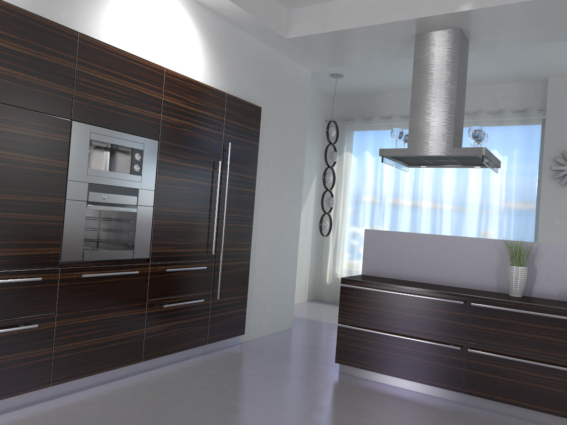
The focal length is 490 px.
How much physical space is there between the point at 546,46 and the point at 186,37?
4023 millimetres

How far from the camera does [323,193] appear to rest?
23.2 ft

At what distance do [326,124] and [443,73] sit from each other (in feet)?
13.1

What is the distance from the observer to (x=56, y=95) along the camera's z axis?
126 inches

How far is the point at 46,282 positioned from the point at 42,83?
4.22 ft

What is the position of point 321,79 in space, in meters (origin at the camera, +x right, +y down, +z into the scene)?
(0.59, -2.02, 7.49)

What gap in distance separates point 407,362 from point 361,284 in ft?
2.43

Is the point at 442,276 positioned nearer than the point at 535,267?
No

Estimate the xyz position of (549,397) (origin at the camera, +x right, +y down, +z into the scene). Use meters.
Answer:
(1.89, 1.32, 3.50)

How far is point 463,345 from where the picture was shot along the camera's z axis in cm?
382

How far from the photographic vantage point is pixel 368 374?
428 centimetres

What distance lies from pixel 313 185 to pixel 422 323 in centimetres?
443

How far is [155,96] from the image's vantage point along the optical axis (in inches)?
155

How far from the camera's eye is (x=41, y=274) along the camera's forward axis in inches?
125

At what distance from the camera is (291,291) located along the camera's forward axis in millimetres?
6043

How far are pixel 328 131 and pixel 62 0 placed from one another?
14.3 feet

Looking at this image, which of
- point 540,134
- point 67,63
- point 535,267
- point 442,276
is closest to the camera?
point 67,63

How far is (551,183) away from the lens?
21.4 ft

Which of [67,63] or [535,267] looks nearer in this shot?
[67,63]

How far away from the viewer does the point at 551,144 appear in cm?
653

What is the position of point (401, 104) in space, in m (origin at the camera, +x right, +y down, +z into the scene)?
(1.87, -1.72, 7.81)

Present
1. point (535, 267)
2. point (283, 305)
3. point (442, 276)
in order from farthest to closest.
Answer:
point (283, 305) > point (442, 276) > point (535, 267)
